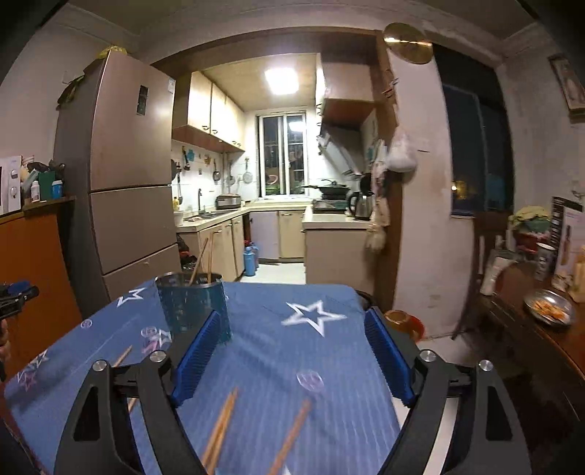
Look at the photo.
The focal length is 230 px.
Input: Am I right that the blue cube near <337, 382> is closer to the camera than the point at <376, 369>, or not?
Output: Not in this picture.
Input: is the point at <239, 232> further away than 110 cm from cam
Output: Yes.
Input: Determine the distance from the point at <287, 245> to the point at <247, 222>. Use centimeters. Round it. Leave out the unit.
Output: 62
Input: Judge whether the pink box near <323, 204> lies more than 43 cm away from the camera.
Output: Not found.
Input: Any pot in view?
Output: Yes.
Input: depth from camera for the tall fridge near <124, 183>
Use centimeters. Round it. Leave out the unit.
Output: 78
